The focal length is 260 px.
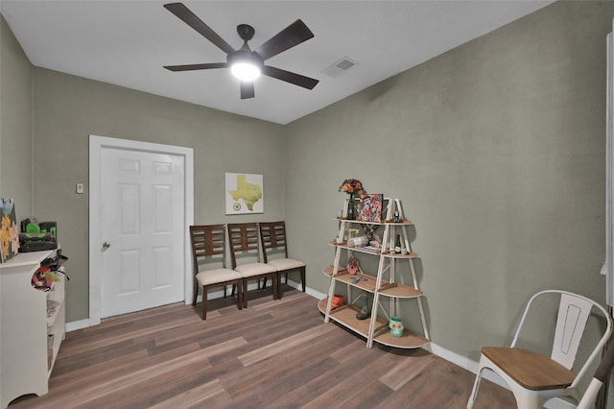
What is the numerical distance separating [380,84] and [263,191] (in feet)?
7.61

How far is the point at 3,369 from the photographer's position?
172cm

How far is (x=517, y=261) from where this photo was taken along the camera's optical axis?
190 centimetres

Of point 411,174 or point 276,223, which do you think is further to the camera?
point 276,223

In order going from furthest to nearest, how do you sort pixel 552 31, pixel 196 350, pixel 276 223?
pixel 276 223
pixel 196 350
pixel 552 31

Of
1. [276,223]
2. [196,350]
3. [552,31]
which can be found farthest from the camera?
[276,223]

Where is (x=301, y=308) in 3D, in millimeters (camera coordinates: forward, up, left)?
(3357, -1360, 69)

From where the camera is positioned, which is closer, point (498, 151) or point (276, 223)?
point (498, 151)

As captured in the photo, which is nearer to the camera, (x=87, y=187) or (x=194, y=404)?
(x=194, y=404)

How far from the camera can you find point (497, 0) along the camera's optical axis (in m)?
1.72

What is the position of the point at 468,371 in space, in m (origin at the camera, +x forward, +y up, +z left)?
(2.13, -1.38, -1.34)

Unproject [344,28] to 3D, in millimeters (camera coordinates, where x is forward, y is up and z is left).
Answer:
(1995, 1367, -294)

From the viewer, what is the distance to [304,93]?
3.18 meters

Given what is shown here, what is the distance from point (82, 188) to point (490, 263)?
13.2 feet

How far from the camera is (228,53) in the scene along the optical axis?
186 cm

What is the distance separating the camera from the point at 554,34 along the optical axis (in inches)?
68.2

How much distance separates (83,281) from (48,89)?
2043mm

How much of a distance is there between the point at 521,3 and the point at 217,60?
7.91 ft

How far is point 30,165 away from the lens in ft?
8.22

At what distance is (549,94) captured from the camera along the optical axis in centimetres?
176

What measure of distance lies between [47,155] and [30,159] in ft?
0.51

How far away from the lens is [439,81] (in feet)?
7.67

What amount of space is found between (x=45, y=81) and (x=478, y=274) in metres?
4.49
